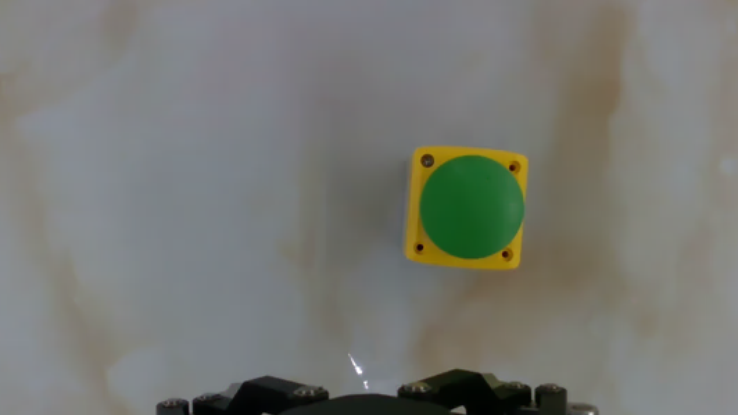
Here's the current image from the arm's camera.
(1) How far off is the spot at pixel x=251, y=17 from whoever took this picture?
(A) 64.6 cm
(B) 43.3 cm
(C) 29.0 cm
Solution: B
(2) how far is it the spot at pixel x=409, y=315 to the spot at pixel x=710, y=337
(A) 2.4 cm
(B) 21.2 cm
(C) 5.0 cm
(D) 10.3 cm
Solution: B
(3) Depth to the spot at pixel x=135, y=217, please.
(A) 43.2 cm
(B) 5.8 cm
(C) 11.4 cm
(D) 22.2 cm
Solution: A
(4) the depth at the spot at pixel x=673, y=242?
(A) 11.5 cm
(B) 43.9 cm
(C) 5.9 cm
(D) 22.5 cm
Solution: B
